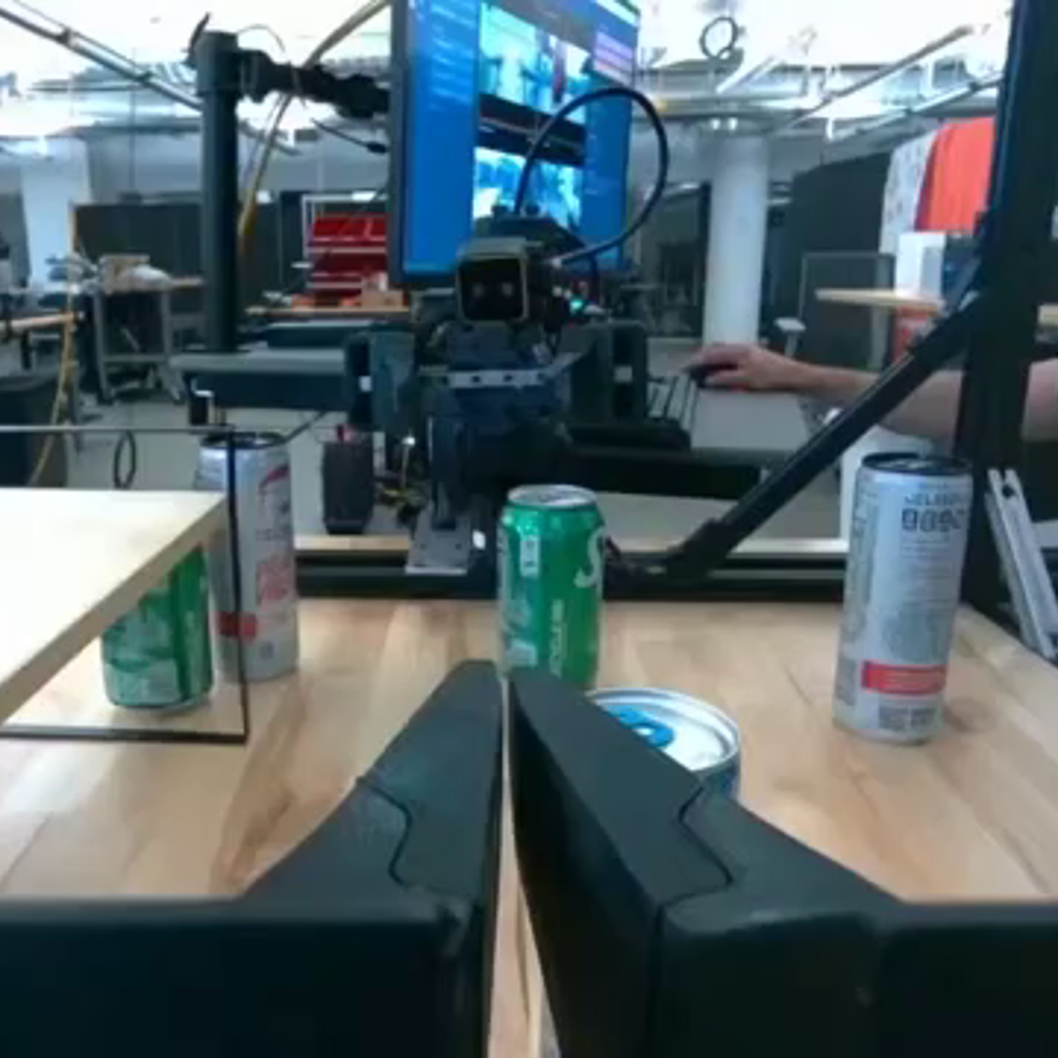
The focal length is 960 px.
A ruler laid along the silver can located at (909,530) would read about 161 mm.
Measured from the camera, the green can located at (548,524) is 568 mm away.
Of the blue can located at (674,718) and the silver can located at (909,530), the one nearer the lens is the blue can.
